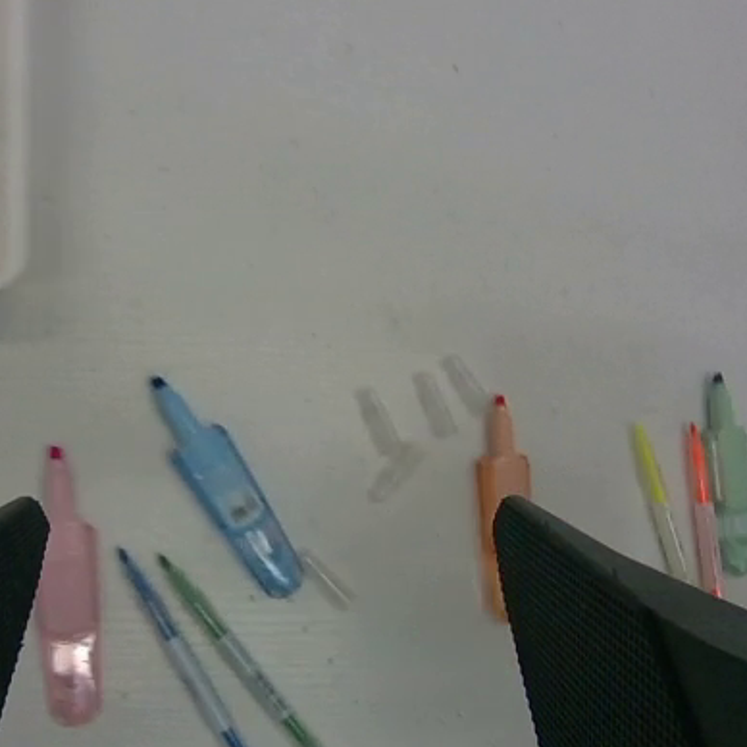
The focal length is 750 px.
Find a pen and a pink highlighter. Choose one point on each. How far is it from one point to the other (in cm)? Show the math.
Pen: pixel (187, 667), depth ≈ 32.7 cm
Pink highlighter: pixel (68, 593), depth ≈ 30.7 cm
Difference in the image plane ≈ 5.9 cm
Depth difference = 32.7 − 30.7 = 2.0 cm
Distance = √(difference in the image plane² + depth difference²) = √(5.9² + 2.0²) = 6.2 cm
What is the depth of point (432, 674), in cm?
36.9
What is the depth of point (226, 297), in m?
0.345
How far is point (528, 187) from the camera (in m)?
0.396
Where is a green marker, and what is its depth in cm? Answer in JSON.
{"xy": [226, 642], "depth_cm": 33.3}
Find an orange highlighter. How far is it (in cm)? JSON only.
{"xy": [505, 474], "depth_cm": 37.3}
